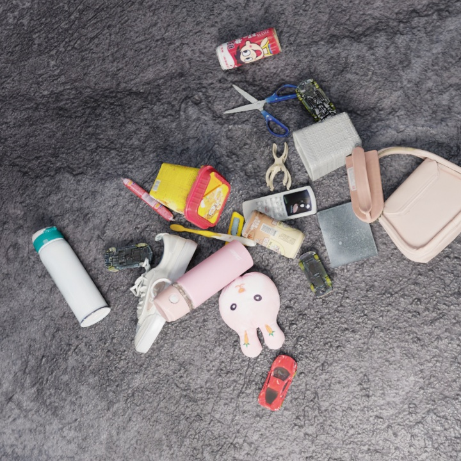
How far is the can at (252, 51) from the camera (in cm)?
125.1
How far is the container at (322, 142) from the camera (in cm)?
116.9
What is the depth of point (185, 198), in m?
1.131
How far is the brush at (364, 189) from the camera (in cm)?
110.3
